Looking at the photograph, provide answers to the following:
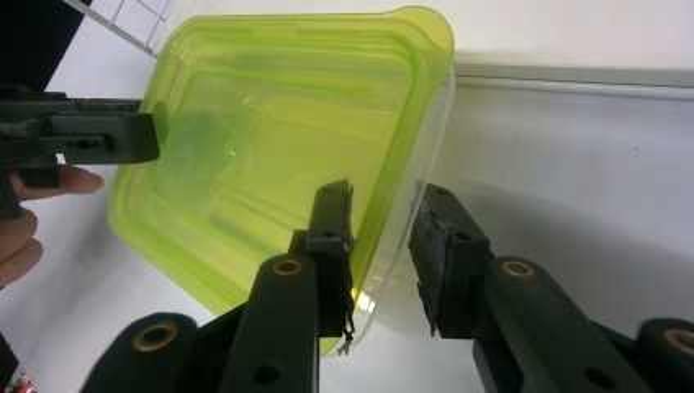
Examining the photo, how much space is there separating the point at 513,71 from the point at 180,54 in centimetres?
15.2

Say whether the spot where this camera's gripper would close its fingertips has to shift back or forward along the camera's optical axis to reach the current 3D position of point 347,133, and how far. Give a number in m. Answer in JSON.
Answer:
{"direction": "forward", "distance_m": 0.032}

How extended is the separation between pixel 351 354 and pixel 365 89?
4.16 inches

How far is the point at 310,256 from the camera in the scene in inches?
2.96

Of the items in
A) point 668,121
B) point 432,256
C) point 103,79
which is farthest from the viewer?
point 103,79

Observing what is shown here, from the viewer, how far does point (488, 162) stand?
0.140m

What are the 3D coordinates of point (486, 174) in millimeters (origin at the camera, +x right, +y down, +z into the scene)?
(55, -8, 139)

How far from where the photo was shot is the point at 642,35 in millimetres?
114

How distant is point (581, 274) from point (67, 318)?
31.2 cm

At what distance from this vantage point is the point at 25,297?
29.1 centimetres

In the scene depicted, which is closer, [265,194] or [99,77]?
[265,194]

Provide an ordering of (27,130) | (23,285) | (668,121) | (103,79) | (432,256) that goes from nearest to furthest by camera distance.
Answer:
(432,256) < (668,121) < (27,130) < (23,285) < (103,79)

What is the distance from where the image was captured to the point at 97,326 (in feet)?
0.759

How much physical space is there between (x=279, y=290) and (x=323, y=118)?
10.2 cm

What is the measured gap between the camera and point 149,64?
11.88 inches

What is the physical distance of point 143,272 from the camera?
0.738 feet

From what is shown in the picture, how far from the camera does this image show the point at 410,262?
143 millimetres

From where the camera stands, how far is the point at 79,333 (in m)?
0.239

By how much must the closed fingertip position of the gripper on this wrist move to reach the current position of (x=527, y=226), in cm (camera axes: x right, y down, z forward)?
(5.6, 0.4, 1.4)

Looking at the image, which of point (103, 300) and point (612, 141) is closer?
point (612, 141)

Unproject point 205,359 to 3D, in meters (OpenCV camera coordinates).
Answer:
(-0.023, 0.027, 0.059)

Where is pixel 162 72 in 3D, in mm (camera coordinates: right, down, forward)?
(-91, -61, 176)

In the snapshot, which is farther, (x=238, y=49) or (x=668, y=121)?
(x=238, y=49)

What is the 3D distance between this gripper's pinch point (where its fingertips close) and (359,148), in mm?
37

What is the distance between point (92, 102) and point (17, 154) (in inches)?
1.90

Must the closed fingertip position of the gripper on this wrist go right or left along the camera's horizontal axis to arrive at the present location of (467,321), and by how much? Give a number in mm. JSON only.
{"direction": "right", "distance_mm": 17}

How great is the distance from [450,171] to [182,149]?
0.462 ft
